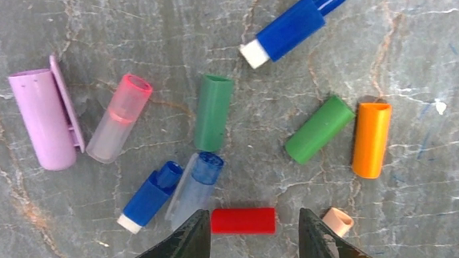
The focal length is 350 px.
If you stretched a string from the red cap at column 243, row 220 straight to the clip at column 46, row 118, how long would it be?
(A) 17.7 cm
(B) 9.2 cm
B
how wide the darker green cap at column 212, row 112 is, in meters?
0.012 m
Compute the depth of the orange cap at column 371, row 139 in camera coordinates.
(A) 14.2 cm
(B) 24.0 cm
A
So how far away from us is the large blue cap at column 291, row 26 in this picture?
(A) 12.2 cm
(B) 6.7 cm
A
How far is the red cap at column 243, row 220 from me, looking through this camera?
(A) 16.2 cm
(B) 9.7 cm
A
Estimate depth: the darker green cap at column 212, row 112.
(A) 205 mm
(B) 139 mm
B
